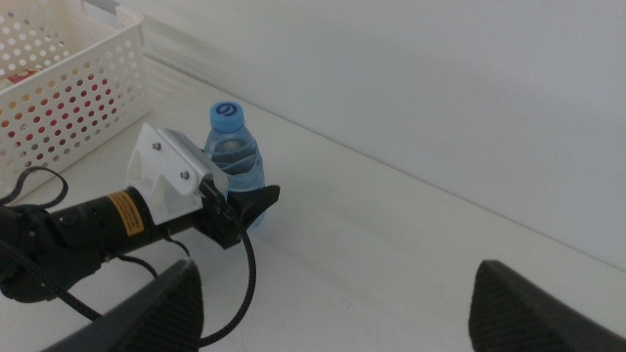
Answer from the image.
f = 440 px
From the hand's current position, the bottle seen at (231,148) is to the left.
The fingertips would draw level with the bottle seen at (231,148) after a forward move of 11.8 inches.
